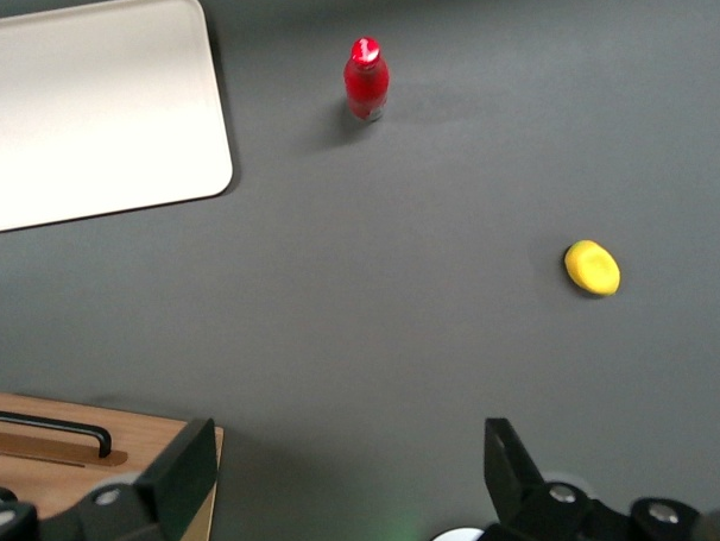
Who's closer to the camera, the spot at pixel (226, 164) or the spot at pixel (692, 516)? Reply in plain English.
The spot at pixel (692, 516), by the look of it.
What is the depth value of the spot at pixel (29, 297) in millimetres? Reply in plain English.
Around 658mm.
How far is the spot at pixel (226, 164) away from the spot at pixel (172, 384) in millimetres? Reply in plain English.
It comes to 324mm.
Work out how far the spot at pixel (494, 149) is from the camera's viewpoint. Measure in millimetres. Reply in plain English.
That's 631mm.
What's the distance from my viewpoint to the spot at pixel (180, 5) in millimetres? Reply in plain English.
Around 620mm.
